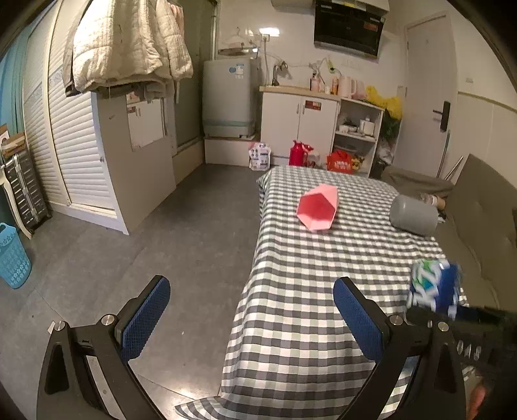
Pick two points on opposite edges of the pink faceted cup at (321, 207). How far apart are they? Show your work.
Actual size ≈ 6.4 cm
Edge pixels: (298, 203), (336, 211)
Size in pixels = √((336 − 298)² + (211 − 203)²) = 39 px
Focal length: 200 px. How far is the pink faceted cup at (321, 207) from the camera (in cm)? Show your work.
Distance from the camera = focal length × actual size / size in pixels = 200 × 6.4 / 39 = 32.8 cm
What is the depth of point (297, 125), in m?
1.699
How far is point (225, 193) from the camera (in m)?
1.476
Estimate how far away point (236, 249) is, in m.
1.016
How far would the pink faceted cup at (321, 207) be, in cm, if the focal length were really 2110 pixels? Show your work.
Distance from the camera = focal length × actual size / size in pixels = 2110 × 6.4 / 39 = 346.3 cm
